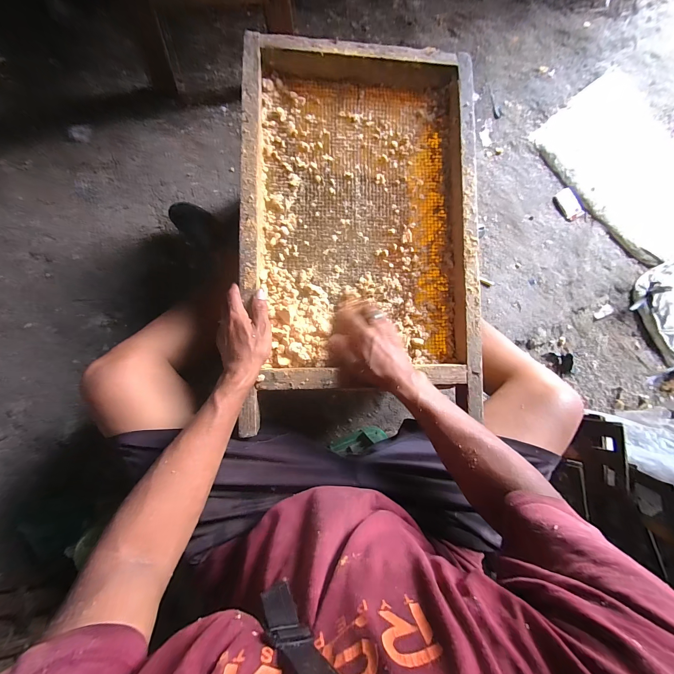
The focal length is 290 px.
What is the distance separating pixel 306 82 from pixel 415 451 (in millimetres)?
720

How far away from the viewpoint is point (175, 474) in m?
0.329

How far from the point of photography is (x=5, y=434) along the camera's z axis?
0.737 meters

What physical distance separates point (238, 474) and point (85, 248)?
0.791m

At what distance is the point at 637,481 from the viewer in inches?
23.11

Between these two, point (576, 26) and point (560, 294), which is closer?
point (560, 294)

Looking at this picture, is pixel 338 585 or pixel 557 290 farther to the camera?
pixel 557 290

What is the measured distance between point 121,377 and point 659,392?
1448mm

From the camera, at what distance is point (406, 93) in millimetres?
574

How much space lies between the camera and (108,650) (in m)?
0.214

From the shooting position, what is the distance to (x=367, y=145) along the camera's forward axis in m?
0.565

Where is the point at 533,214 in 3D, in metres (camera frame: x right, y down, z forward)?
(0.669, -0.418, 0.983)

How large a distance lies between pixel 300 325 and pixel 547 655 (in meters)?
0.444

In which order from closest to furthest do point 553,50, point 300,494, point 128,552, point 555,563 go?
point 555,563 < point 128,552 < point 300,494 < point 553,50

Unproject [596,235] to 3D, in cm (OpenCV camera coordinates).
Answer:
(90.5, -35.3, 100.9)

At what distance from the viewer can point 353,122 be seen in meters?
0.562

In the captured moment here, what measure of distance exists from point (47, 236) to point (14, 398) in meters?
0.434

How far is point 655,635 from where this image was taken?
154mm

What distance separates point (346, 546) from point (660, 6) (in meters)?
2.194

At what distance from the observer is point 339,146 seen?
0.559 m

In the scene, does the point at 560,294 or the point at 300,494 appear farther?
the point at 560,294

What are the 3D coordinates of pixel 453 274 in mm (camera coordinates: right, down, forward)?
(219, -119, 547)

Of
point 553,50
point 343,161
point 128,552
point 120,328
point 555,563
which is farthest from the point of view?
point 553,50
